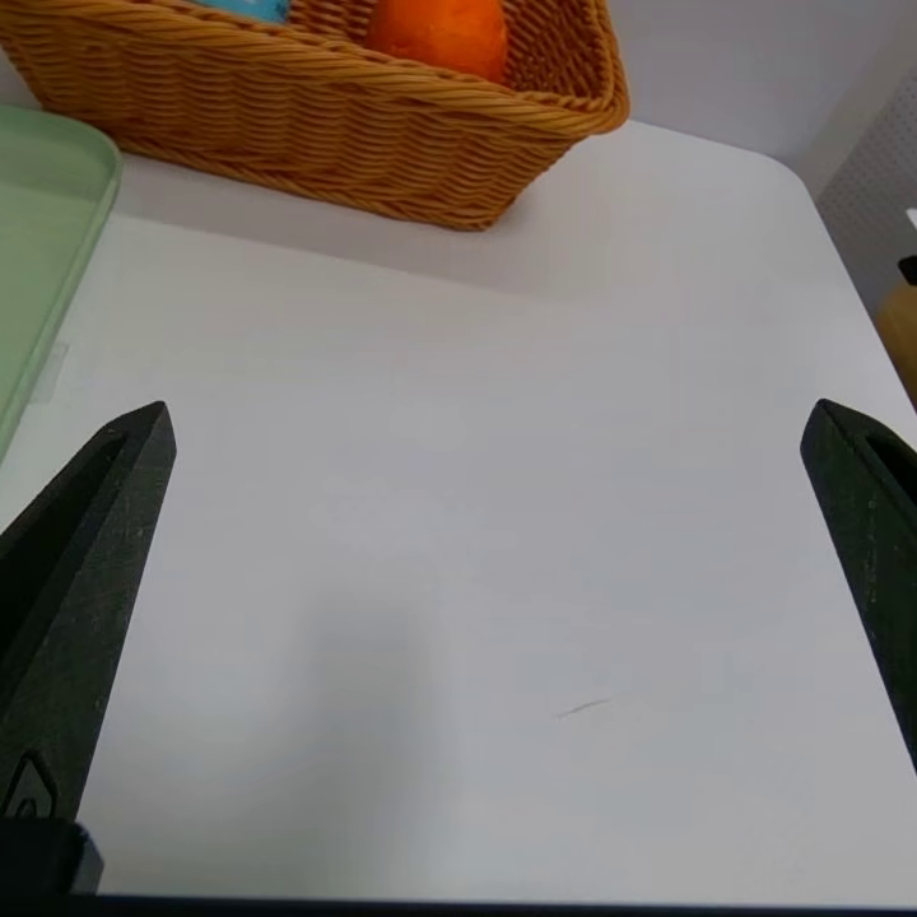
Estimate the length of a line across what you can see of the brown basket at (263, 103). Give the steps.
Real span ≈ 25.3 cm
Opposite edges: (66, 114), (627, 114)
Span in pixels = 627 - 66 = 561 px
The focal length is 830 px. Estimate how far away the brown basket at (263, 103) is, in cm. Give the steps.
Depth = focal length · real span / span in pixels = 830 · 25.3 / 561 = 37.4 cm
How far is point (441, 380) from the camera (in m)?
0.354
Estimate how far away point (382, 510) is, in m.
0.303
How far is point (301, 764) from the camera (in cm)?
23.7
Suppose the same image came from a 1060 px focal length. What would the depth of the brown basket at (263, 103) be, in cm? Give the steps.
Depth = focal length · real span / span in pixels = 1060 · 25.3 / 561 = 47.8 cm
